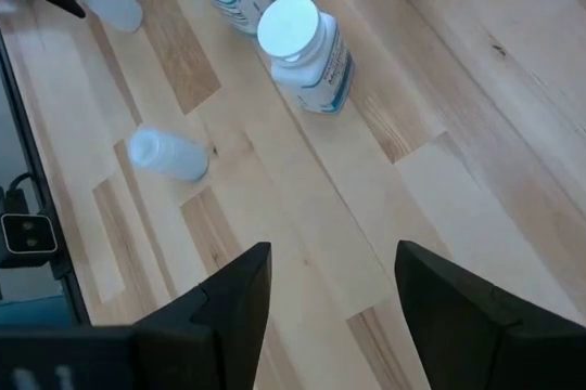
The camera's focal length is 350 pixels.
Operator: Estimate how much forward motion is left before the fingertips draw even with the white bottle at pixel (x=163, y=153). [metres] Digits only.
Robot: 0.167
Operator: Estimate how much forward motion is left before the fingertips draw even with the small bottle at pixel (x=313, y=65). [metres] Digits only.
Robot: 0.137
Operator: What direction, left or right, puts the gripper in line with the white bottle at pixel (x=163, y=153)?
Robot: left
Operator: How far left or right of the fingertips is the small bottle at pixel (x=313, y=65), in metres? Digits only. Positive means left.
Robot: +0.005
